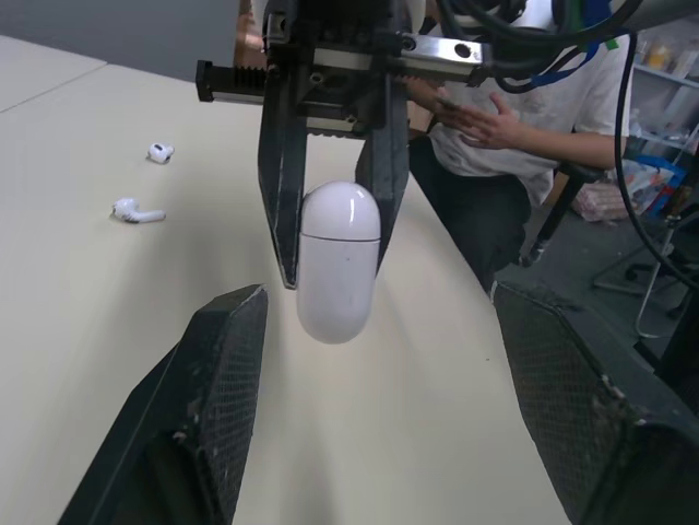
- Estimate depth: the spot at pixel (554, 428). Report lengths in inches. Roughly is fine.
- 3 inches.
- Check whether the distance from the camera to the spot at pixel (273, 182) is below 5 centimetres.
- Nope.
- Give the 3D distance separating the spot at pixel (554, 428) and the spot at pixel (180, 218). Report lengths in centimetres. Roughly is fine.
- 27 centimetres.
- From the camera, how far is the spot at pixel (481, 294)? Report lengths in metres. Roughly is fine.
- 0.32 metres.
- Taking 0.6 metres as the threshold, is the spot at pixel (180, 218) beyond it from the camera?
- Nope.
